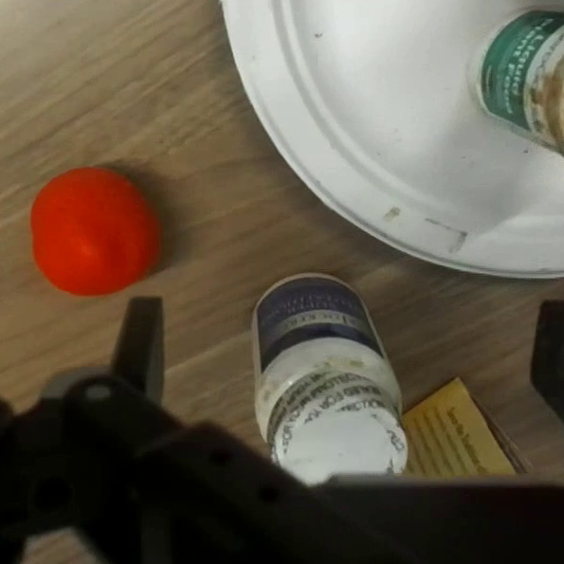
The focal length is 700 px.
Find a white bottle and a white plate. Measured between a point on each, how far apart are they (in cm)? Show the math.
White bottle: at (328, 399), depth: about 19.3 cm
White plate: at (366, 3), depth: about 23.7 cm
Difference in the image plane: about 12.6 cm
Depth difference = 23.7 - 19.3 = 4.4 cm
Distance = sqrt(difference in the image plane^2 + depth difference^2) = sqrt(12.6^2 + 4.4^2) = 13.3 cm
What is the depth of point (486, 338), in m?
0.278
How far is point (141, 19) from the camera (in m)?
0.242
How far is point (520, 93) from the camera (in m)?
0.198
